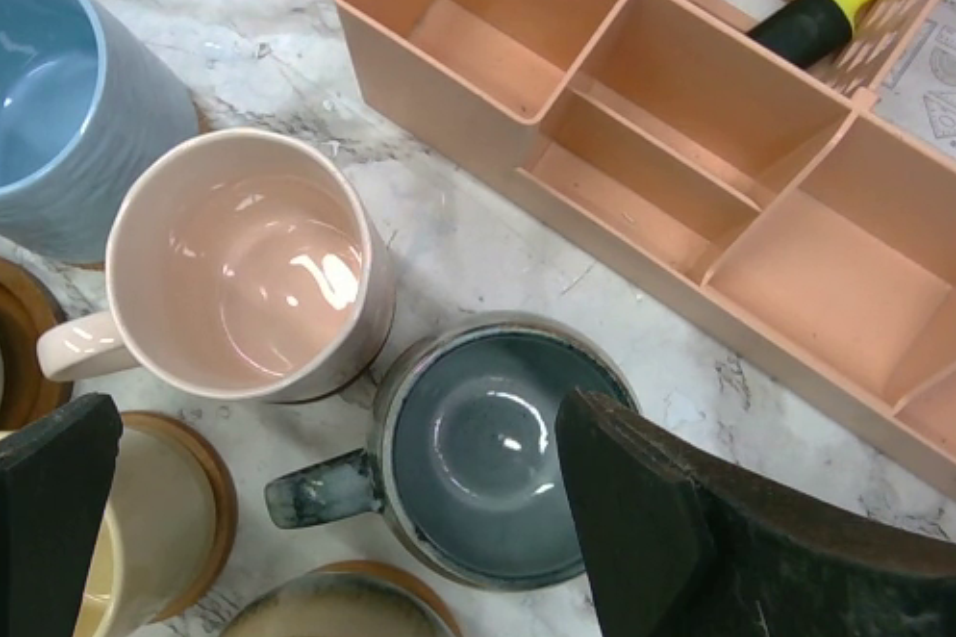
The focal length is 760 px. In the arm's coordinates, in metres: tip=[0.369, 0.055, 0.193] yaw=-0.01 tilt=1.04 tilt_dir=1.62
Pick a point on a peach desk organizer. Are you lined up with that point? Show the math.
Peach desk organizer: at (574, 70)
Going straight down, the gripper lands at: (373, 414)
Offset right in the picture ~ 0.066 m
Offset up in the picture ~ 0.109 m
Picture right, in the arm's axes = (cos(yaw), sin(yaw)) = (cos(-0.01), sin(-0.01)) = (1.000, -0.010)
Picture up, in the arm's axes = (-sin(yaw), cos(yaw)) = (0.010, 1.000)
Move = offset right * picture right + offset up * picture up = 0.066 * (1.000, -0.010) + 0.109 * (0.010, 1.000) = (0.067, 0.108) m
Goal = tip + move = (0.369, 0.055) + (0.067, 0.108) = (0.436, 0.163) m
Distance to move = sqrt(0.067**2 + 0.108**2) = 0.127 m
Lined up (within 0.02 m)? 0.127 >= 0.02, so no
